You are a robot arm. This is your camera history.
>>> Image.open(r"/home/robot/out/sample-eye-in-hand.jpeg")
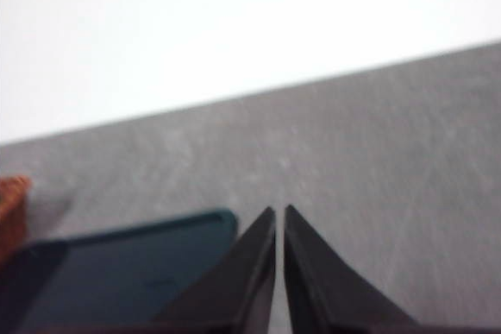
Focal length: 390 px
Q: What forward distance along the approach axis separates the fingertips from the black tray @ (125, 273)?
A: 201 millimeters
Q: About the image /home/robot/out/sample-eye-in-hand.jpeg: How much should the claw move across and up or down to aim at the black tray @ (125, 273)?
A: left by 150 millimeters, down by 202 millimeters
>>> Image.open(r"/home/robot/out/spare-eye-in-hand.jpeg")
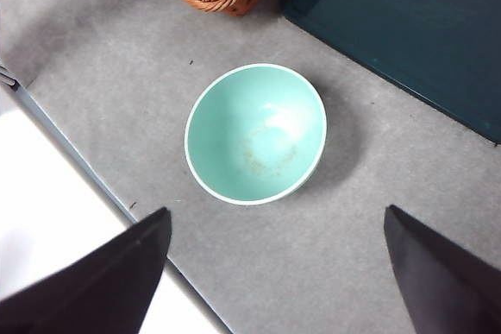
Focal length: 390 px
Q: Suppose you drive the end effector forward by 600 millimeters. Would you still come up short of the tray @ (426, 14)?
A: no
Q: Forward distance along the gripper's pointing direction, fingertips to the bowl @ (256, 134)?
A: 238 millimeters
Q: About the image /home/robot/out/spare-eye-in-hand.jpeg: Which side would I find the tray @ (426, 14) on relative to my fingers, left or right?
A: right
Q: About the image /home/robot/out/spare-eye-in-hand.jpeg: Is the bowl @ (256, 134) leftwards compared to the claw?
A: yes
